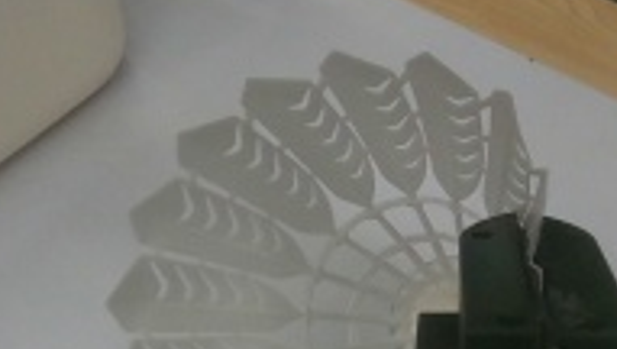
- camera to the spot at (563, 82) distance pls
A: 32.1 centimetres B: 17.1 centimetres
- A
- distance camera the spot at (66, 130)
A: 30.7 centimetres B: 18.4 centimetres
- A
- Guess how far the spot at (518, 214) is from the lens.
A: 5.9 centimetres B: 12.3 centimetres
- B
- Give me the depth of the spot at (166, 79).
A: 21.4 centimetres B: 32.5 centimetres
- B
